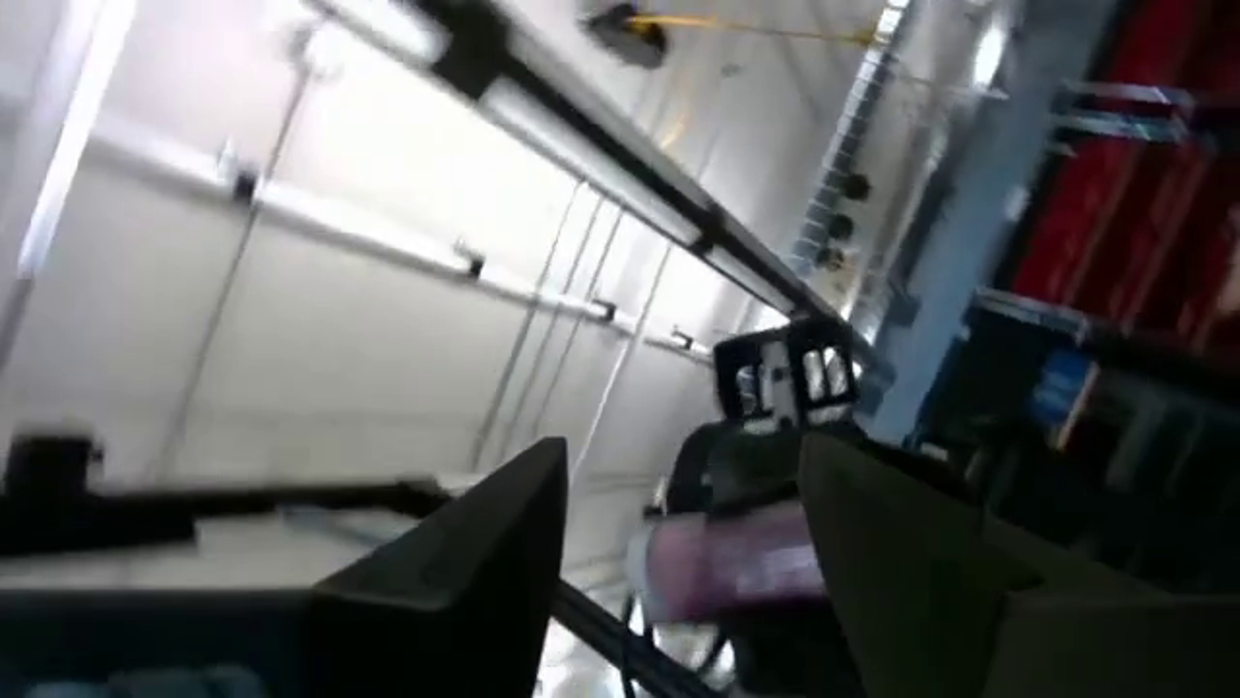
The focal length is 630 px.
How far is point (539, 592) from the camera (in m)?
0.085
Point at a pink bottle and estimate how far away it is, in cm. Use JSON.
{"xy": [746, 563], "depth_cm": 16.4}
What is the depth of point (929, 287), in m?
4.477
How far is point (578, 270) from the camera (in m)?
2.940
